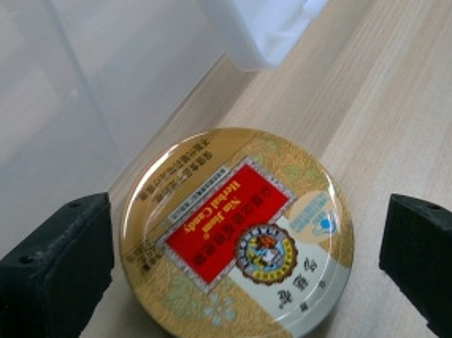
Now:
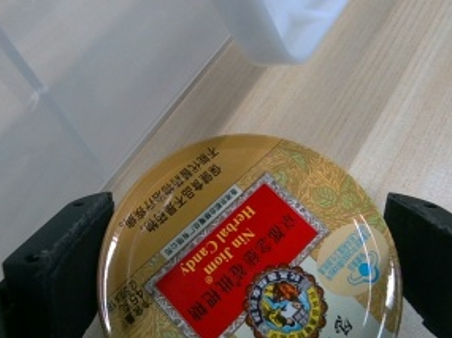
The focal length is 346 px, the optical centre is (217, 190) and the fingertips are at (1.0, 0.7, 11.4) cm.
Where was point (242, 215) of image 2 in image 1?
[230, 188]
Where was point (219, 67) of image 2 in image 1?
[214, 78]
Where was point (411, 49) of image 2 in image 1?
[369, 64]
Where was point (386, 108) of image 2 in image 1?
[349, 110]
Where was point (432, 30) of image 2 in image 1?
[385, 49]
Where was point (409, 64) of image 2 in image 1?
[368, 75]
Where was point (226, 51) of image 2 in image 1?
[217, 68]
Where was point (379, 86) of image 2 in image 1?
[344, 93]
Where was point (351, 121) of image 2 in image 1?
[321, 121]
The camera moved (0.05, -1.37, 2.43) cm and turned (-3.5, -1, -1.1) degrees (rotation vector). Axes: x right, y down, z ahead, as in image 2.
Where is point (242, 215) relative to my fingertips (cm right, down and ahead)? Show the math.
In image 1: (230, 188)
Lens distortion: small
Without the rotation = (230, 188) rotated by (3.5, 1, 1.1) degrees = (236, 167)
Disparity in y = 167 - 215 = -48 px
Pixels from centre = 167 - 190 = -23 px
Depth = (focal length × move down - pixels from centre × move ahead) / disparity = (346 × (-1.37) - (-23) × 2.43) / (-48) = (-474.02 - (-55.89)) / (-48) = -418.13 / (-48) = 8.7 cm
Right of the camera = (x - centre x) × depth / focal length = (242 - 217) × 8.7 / 346 = 0.6 cm
Down from the camera = (y - centre y) × depth / focal length = (215 - 190) × 8.7 / 346 = 0.6 cm
Offset = (right, down, depth) - fingertips = (0.6, 0.6, 8.7) - (1.0, 0.7, 11.4) = (-0.4, -0.1, -2.7) cm
Between the fingers? yes
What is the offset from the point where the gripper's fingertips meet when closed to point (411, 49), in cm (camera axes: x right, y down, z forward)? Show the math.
In image 1: (369, 64)
Lens distortion: small
Without the rotation = (369, 64) rotated by (3.5, 1, 1.1) degrees = (383, 41)
Disparity in x = 383 - 411 = -28 px
Pixels from centre = 383 - 217 = 166 px
Depth = (focal length × move right - pixels from centre × move ahead) / disparity = (346 × 0.05 - 166 × 2.43) / (-28) = (17.3 - 403.38) / (-28) = -386.08 / (-28) = 13.8 cm
Right of the camera = (x - centre x) × depth / focal length = (411 - 217) × 13.8 / 346 = 7.7 cm
Down from the camera = (y - centre y) × depth / focal length = (49 - 190) × 13.8 / 346 = -5.6 cm
Offset = (right, down, depth) - fingertips = (7.7, -5.6, 13.8) - (1.0, 0.7, 11.4) = (6.7, -6.3, 2.4) cm
Between the fingers? no
